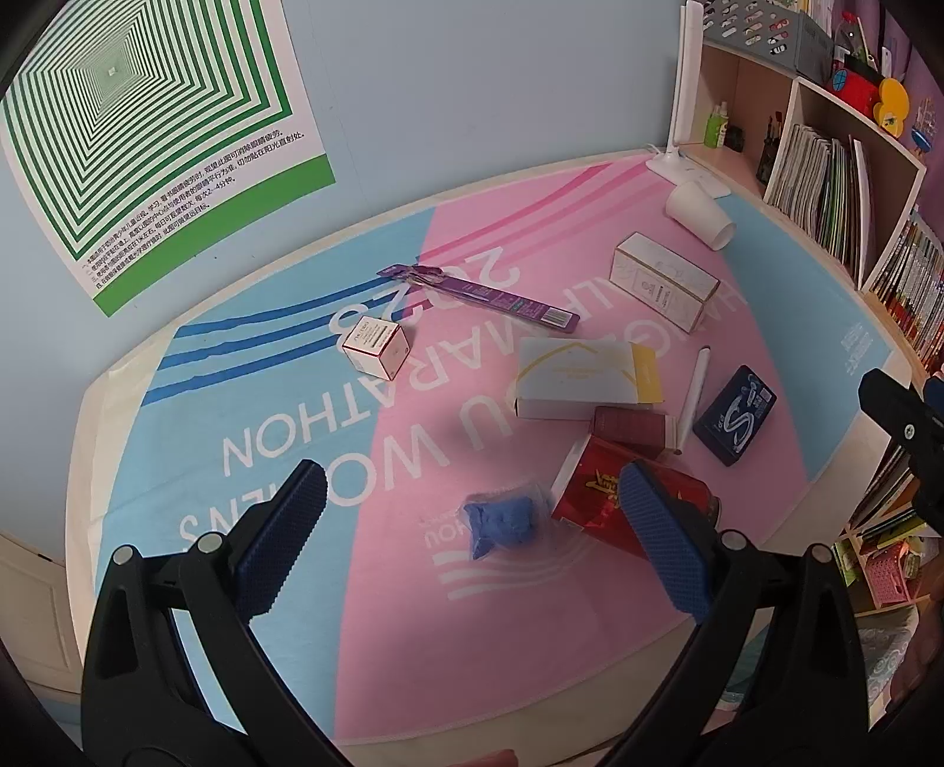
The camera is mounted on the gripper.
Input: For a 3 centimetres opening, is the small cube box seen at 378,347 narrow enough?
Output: no
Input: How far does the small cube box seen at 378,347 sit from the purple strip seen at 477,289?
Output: 13.2 centimetres
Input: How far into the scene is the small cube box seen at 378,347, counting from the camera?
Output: 31.5 centimetres
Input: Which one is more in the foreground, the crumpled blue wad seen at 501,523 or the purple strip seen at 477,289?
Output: the crumpled blue wad
